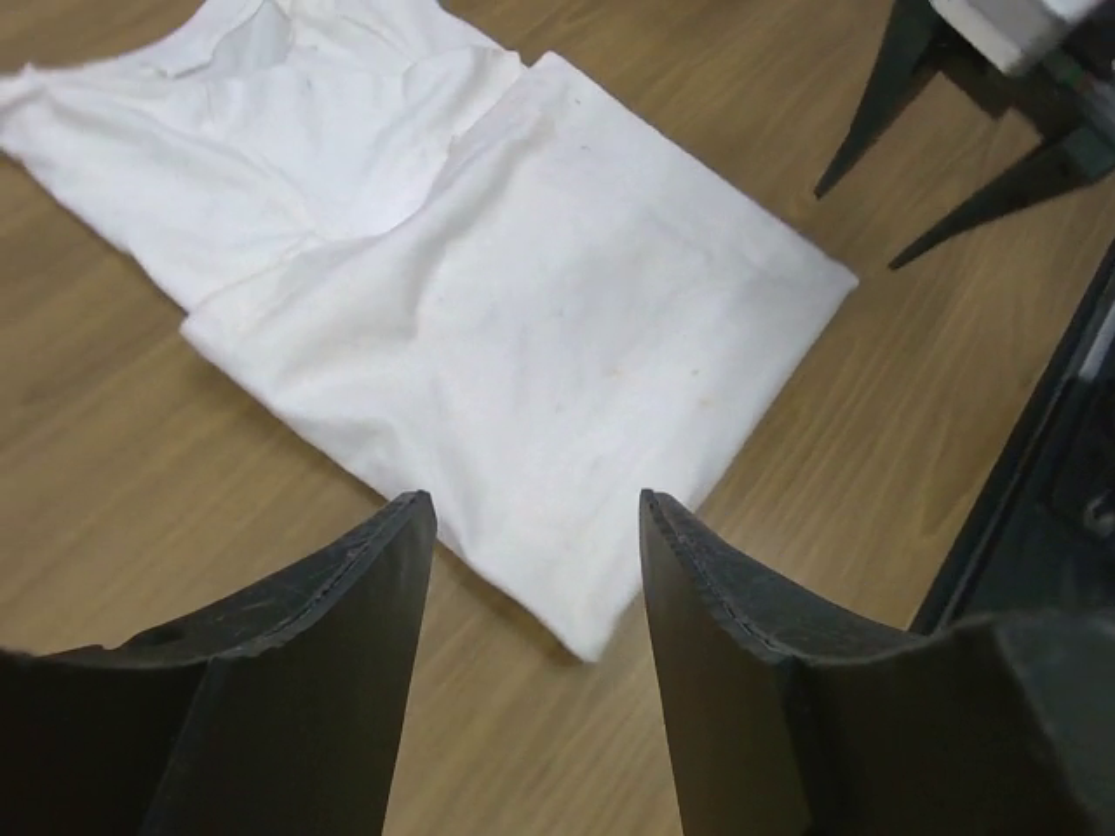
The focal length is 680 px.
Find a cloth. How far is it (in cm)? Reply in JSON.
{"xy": [490, 291], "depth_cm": 36.8}
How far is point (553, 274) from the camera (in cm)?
38.5
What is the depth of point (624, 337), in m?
0.381
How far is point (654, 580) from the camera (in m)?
0.121
